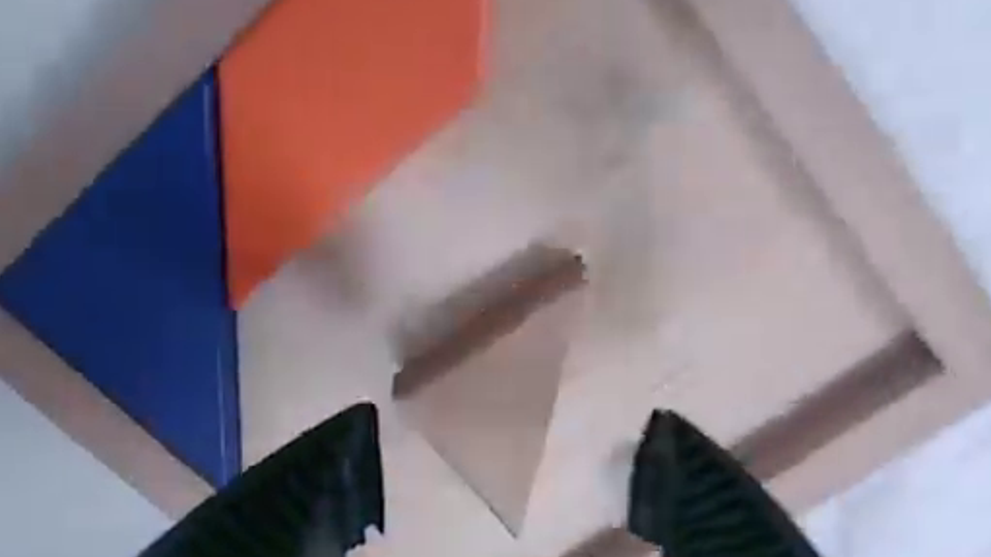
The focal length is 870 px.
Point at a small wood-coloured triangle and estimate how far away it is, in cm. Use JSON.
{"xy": [491, 400], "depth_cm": 13.4}
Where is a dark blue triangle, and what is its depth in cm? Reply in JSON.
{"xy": [134, 294], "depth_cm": 12.6}
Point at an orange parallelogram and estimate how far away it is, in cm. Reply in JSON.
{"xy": [369, 98], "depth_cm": 11.4}
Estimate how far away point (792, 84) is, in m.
0.111
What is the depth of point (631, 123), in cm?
11.8
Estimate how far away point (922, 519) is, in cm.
14.6
